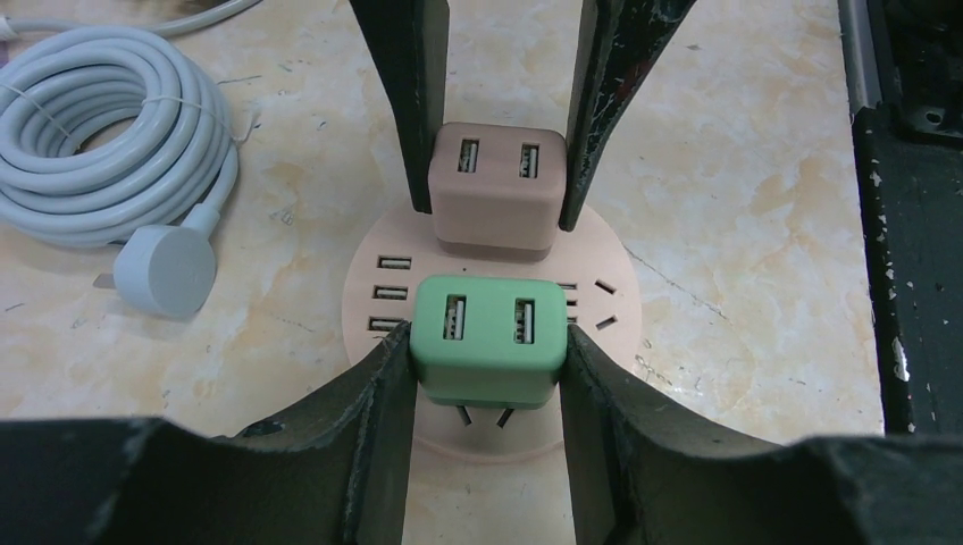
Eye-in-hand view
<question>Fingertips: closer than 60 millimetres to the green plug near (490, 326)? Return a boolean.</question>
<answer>true</answer>
